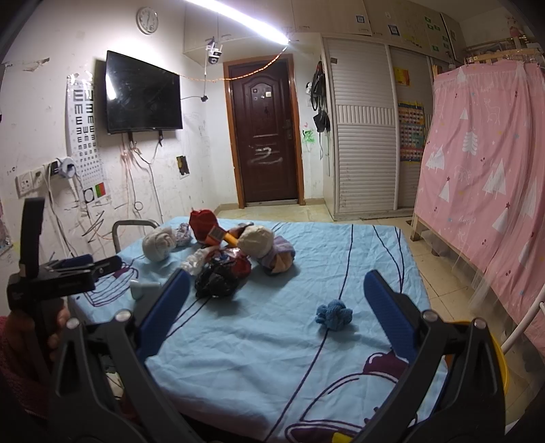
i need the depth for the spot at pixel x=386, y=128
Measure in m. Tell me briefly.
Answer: The camera is separated from the spot at pixel x=386, y=128 by 1.83 m.
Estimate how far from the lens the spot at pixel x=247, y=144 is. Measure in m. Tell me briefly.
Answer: From the lens, the spot at pixel x=247, y=144 is about 2.66 m away.
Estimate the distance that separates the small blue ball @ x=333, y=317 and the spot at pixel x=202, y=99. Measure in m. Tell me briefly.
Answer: From the small blue ball @ x=333, y=317 to the spot at pixel x=202, y=99 it is 2.14 m.
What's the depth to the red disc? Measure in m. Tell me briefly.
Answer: I can't see the red disc here.
